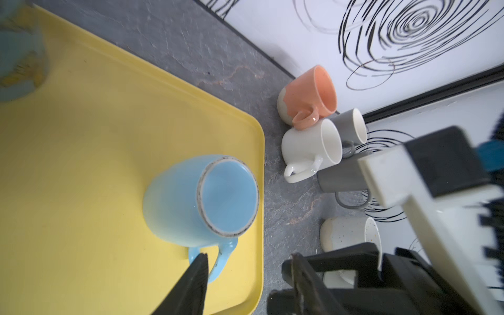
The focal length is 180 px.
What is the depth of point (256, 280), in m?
0.25
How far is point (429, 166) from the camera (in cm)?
9.2
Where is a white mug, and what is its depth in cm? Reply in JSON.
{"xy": [312, 150], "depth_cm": 30.7}
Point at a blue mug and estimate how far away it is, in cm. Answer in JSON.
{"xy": [195, 225], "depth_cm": 12.2}
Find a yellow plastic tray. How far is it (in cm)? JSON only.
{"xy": [113, 120], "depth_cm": 17.9}
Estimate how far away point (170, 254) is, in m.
0.19
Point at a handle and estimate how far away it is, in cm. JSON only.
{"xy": [293, 178], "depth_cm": 31.0}
